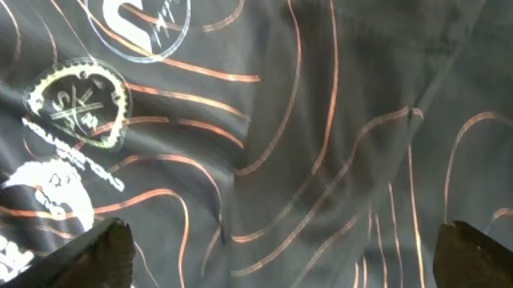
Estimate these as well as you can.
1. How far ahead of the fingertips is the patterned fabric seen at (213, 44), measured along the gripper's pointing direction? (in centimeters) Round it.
8
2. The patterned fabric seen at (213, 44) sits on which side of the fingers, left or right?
left
